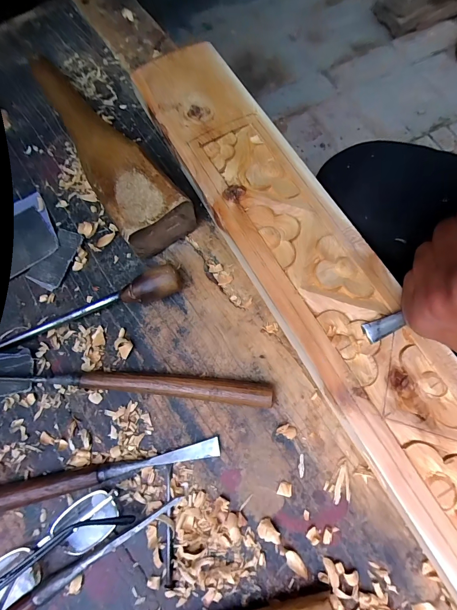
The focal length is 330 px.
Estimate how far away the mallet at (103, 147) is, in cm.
33.0
